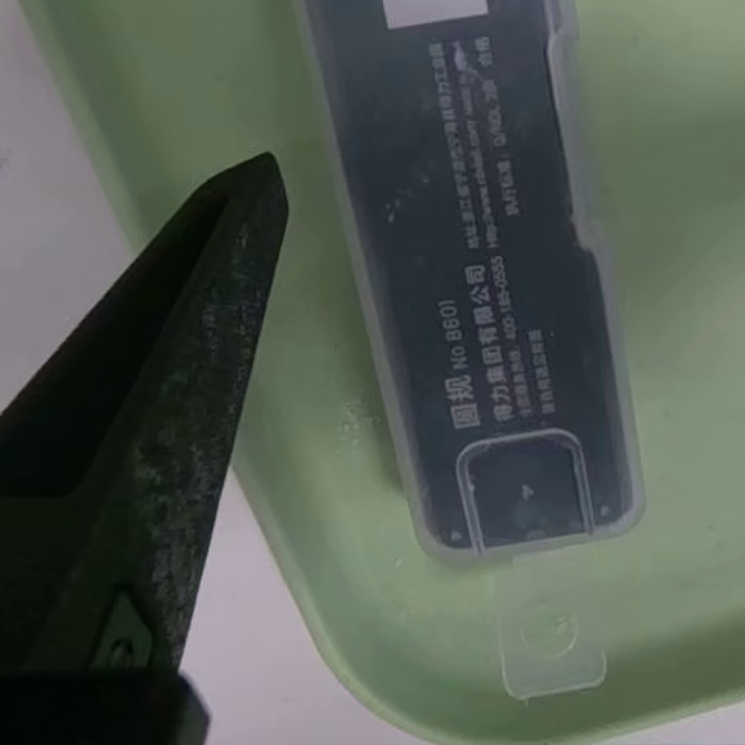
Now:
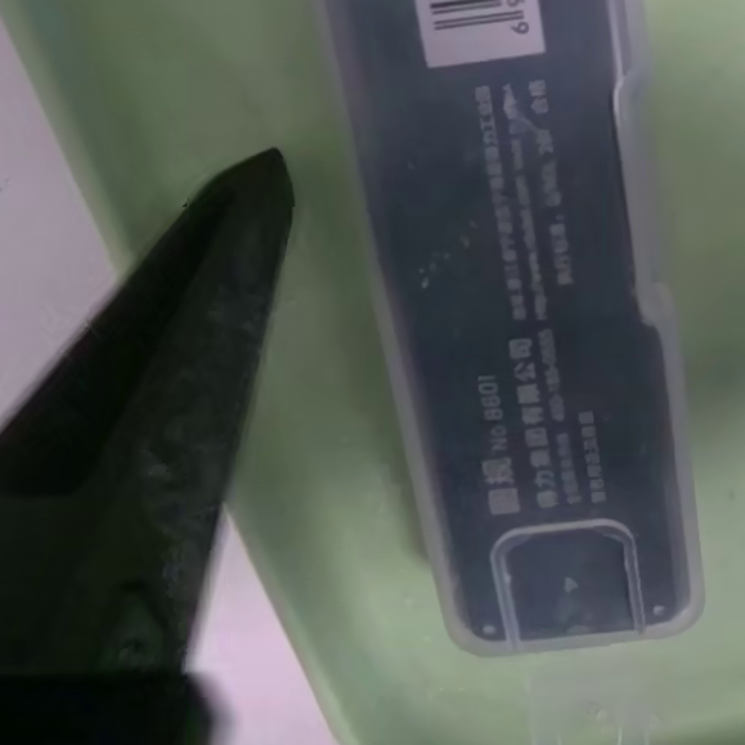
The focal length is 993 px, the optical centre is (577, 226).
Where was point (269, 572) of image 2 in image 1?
[261, 504]
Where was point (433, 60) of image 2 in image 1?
[392, 22]
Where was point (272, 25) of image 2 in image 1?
[252, 4]
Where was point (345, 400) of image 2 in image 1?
[323, 339]
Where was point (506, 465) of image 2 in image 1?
[466, 382]
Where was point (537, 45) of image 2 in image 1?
[481, 7]
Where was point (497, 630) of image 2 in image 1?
[463, 537]
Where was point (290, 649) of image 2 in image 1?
[276, 579]
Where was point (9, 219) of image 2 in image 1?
[18, 186]
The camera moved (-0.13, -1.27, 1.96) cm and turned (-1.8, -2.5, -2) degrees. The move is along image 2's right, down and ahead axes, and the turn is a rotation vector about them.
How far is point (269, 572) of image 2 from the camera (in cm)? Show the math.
Match in image 1: (261, 504)
Lens distortion: small
Without the rotation = (261, 504) rotated by (1.8, 2.5, 2) degrees = (302, 457)
Disparity in y = 457 - 572 = -115 px
Pixels from centre = 457 - 226 = 231 px
Depth = (focal length · move down - pixels from centre · move ahead) / disparity = (993 · (-1.27) - 231 · 1.96) / (-115) = (-1261.11 - 452.76) / (-115) = -1713.87 / (-115) = 14.9 cm
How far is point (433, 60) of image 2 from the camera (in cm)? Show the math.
Match in image 1: (392, 22)
Lens distortion: small
Without the rotation = (392, 22) rotated by (1.8, 2.5, 2) degrees = (443, -15)
Disparity in y = -15 - 60 = -75 px
Pixels from centre = -15 - 226 = -241 px
Depth = (focal length · move down - pixels from centre · move ahead) / disparity = (993 · (-1.27) - (-241) · 1.96) / (-75) = (-1261.11 - (-472.36)) / (-75) = -788.75 / (-75) = 10.5 cm
